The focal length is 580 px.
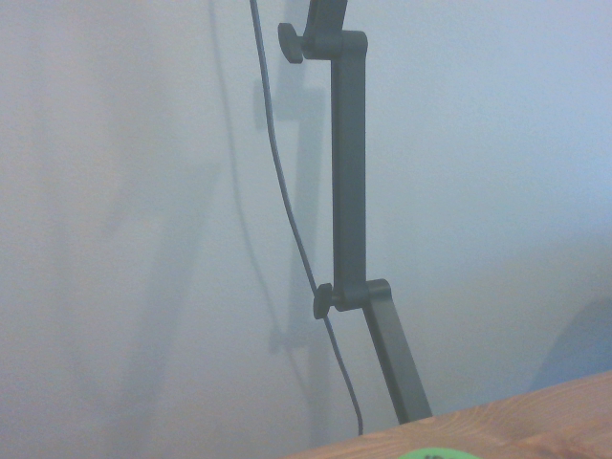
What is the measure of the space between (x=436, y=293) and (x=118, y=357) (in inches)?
17.02

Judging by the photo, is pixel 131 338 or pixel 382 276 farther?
pixel 382 276

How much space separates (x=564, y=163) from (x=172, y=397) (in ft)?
2.041

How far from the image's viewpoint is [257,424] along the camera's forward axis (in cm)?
76.7

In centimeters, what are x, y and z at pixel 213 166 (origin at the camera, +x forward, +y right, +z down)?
(61.9, -9.6, -7.5)

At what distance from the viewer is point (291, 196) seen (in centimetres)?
66.9

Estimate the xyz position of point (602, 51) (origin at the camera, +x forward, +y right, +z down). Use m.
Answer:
(0.790, 0.406, -0.252)

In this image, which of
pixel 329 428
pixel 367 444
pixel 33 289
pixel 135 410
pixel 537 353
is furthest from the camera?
pixel 537 353

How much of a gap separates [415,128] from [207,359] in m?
0.376

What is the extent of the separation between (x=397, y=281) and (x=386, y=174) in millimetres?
156

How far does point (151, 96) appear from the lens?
569 mm

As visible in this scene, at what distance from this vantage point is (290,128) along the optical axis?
641 mm

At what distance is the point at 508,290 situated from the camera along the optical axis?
2.877 ft

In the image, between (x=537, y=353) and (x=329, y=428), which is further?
(x=537, y=353)

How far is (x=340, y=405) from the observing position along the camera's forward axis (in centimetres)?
82.2

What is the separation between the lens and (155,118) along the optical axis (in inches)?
22.74

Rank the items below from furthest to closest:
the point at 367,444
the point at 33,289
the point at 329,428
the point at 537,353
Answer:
the point at 537,353
the point at 329,428
the point at 33,289
the point at 367,444

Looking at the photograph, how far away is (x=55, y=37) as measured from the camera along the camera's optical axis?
51.9cm

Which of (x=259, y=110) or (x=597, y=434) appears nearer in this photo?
(x=597, y=434)

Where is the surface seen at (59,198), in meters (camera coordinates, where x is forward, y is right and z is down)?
(0.565, -0.236, -0.037)

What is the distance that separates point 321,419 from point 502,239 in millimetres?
363

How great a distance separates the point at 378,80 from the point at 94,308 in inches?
15.79

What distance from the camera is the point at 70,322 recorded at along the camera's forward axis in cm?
61.2
